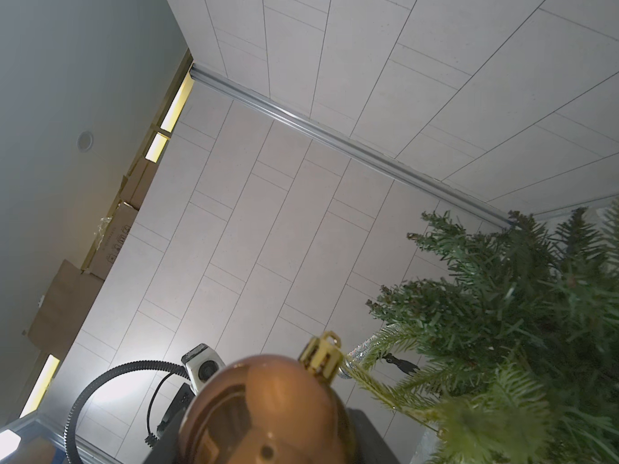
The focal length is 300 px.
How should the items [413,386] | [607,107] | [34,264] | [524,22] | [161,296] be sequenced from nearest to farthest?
1. [413,386]
2. [524,22]
3. [607,107]
4. [161,296]
5. [34,264]

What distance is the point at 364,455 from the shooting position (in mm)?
73

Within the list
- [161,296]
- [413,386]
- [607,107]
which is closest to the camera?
[413,386]

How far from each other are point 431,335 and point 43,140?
5.670 ft

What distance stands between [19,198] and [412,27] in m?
1.658

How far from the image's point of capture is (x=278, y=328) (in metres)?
0.829

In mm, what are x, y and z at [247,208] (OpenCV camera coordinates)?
(-184, -61, 852)

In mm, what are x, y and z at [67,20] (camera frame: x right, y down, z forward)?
(-1006, -822, 1169)

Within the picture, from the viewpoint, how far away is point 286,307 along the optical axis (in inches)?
32.92

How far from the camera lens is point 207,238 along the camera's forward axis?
0.836 metres

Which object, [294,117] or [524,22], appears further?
[294,117]

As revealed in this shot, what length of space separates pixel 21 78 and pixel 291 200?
1.180 m

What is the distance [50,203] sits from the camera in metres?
1.413

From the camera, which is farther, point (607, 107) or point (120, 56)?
point (120, 56)

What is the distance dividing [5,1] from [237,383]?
1517mm

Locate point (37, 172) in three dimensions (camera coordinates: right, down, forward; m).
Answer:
(-1.285, -0.264, 1.276)

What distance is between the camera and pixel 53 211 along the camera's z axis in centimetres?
145.5

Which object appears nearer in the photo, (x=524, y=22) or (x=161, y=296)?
(x=524, y=22)

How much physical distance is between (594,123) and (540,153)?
4.00 inches

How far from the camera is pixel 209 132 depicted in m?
0.864

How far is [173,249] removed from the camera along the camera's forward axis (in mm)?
824

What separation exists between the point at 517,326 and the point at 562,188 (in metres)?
0.639

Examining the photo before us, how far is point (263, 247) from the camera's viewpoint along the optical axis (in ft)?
2.776
